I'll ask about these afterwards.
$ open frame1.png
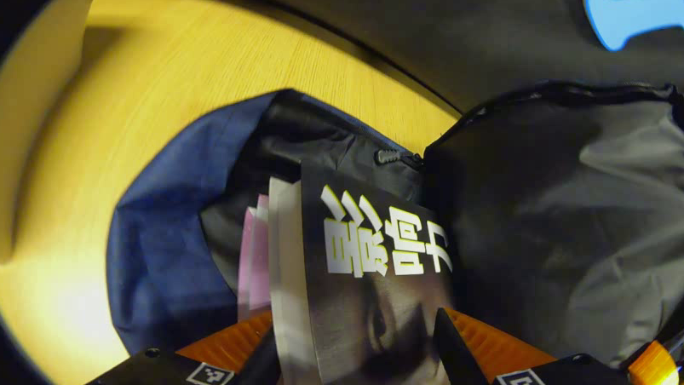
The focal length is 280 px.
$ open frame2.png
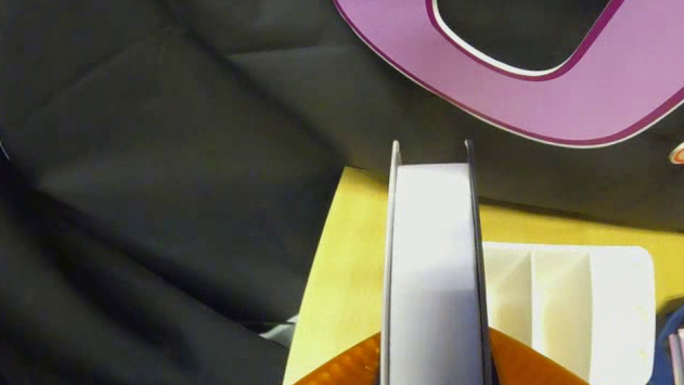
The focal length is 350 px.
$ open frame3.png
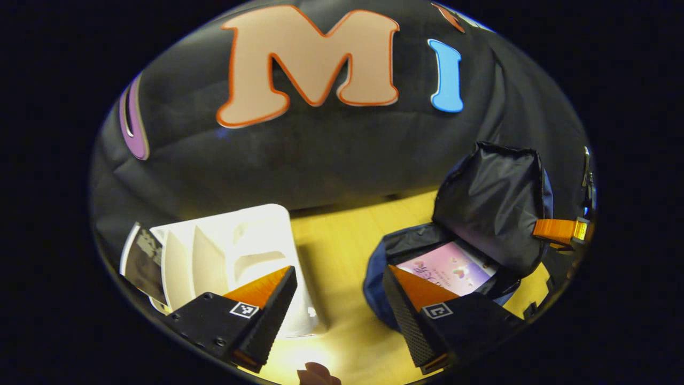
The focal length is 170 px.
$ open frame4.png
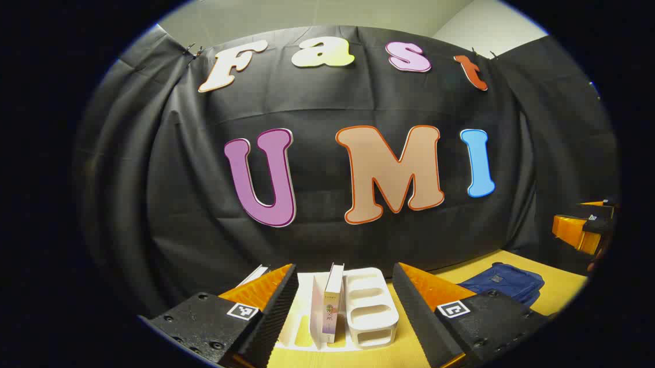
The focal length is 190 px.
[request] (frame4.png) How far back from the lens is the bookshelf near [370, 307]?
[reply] Depth: 31.2 centimetres.
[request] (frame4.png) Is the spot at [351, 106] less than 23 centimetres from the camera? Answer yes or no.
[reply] No.
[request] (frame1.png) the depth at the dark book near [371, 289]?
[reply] 11.6 centimetres.
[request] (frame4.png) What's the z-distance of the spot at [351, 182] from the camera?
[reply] About 53.8 centimetres from the camera.
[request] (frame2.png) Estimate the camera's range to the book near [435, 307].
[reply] I'd estimate 10.9 centimetres.
